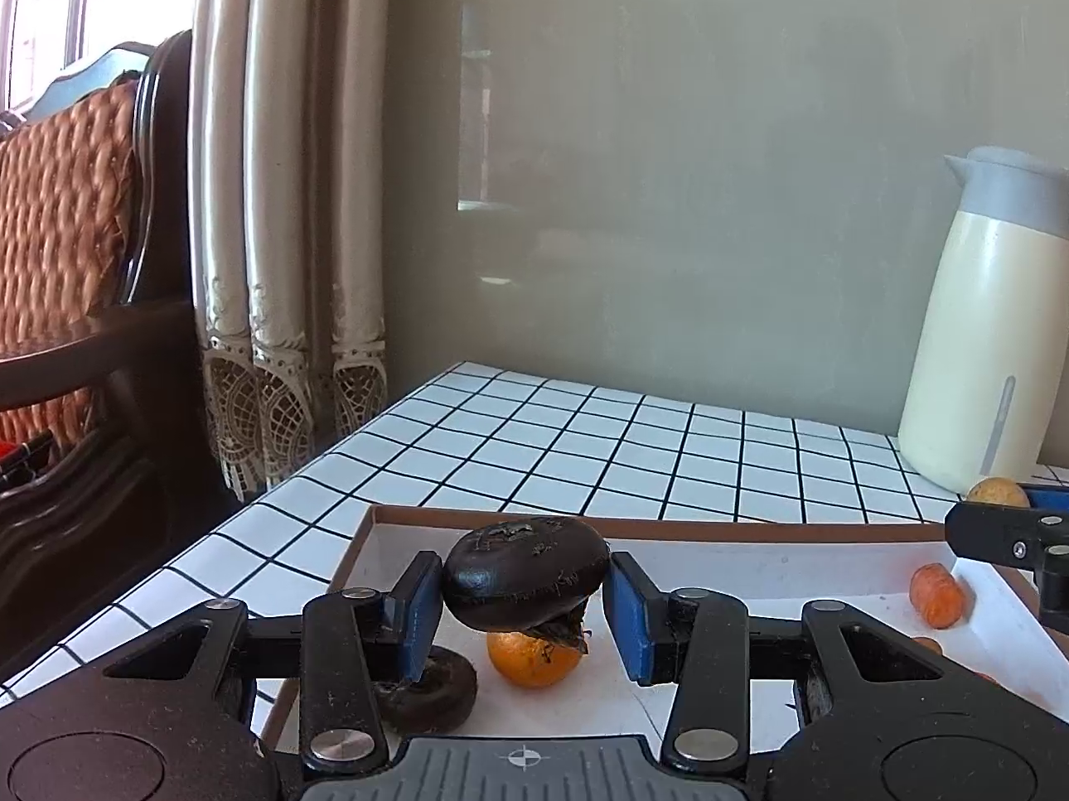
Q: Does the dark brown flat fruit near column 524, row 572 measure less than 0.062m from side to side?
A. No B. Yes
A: B
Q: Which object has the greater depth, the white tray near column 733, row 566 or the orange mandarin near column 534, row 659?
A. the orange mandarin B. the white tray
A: B
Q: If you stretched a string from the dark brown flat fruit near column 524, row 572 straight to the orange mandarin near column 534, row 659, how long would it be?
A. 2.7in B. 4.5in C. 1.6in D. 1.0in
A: B
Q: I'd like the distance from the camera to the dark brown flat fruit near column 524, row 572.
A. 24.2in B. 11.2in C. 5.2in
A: C
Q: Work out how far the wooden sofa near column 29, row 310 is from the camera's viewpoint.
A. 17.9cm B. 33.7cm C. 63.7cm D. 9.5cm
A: C
